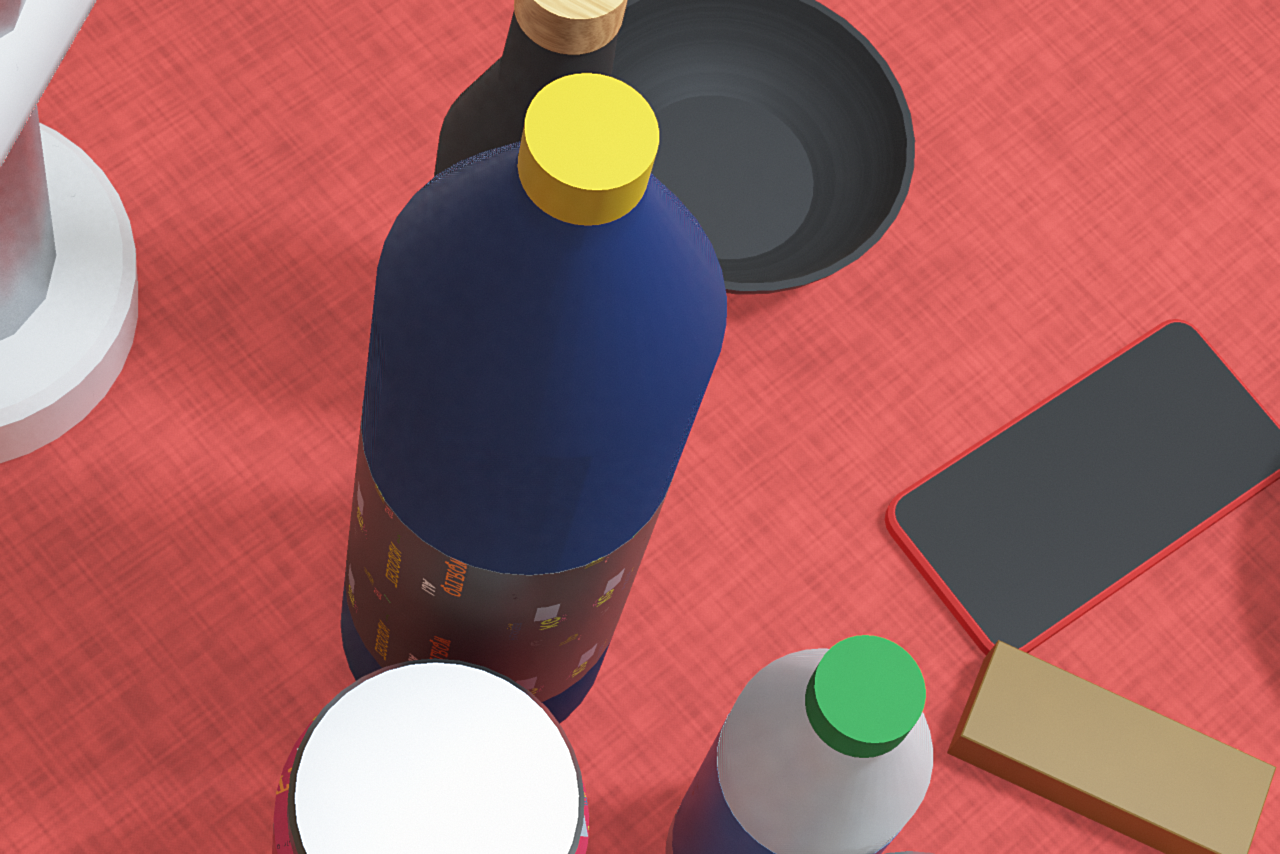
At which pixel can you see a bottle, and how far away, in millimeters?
(527, 397), 614 millimeters

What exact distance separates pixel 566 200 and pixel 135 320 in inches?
13.24

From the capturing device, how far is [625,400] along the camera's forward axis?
620 mm

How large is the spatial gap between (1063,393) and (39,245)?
35.4 centimetres

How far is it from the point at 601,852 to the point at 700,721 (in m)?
0.06

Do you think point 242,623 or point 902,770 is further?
point 242,623

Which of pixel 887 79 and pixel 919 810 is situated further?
pixel 887 79

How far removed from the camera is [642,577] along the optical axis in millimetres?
866

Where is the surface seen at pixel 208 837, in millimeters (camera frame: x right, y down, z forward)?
(-135, 128, 809)

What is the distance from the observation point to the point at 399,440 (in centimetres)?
65.8

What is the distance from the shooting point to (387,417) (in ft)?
2.16

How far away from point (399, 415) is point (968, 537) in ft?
0.96

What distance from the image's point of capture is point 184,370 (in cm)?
87.5

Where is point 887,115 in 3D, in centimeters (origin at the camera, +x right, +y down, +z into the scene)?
(8.8, -11.1, 92.3)

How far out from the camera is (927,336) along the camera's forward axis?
0.92 m

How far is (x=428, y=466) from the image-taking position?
0.65m

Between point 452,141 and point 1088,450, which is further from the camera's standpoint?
point 1088,450

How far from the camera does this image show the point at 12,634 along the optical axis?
0.83 m
